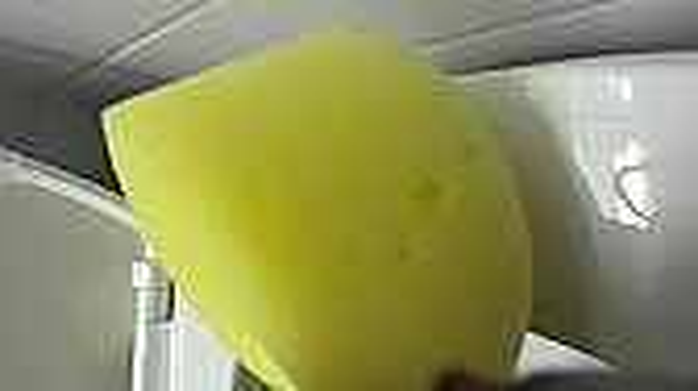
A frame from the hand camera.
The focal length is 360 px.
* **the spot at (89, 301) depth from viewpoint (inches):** 10.2
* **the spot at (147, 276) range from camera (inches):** 10.3
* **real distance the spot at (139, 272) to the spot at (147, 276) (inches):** 0.3
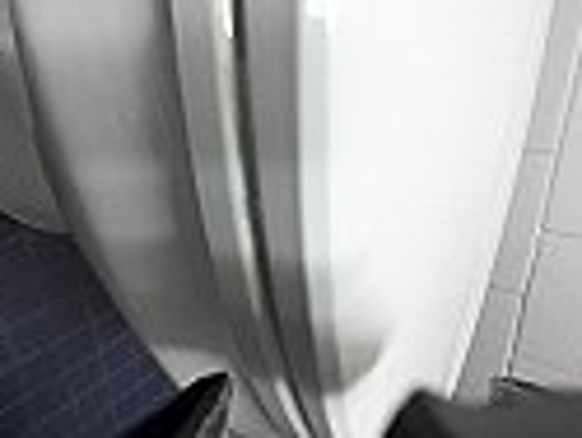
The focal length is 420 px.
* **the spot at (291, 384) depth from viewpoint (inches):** 6.0
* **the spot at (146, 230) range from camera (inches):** 5.4
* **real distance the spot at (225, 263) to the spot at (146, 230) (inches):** 1.2
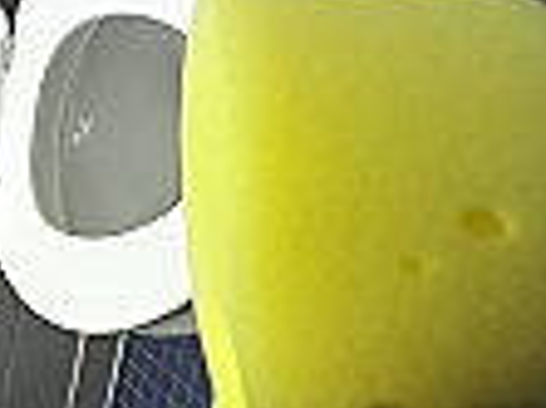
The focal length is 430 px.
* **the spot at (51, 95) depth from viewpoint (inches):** 18.5
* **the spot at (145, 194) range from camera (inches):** 20.8
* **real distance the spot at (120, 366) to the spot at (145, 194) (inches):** 28.5
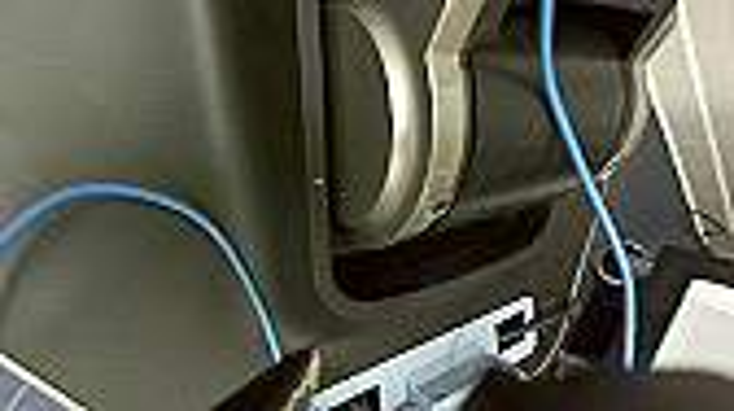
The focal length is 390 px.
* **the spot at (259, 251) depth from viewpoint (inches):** 7.8
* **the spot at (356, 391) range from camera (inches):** 9.5
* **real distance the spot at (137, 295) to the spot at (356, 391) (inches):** 5.4
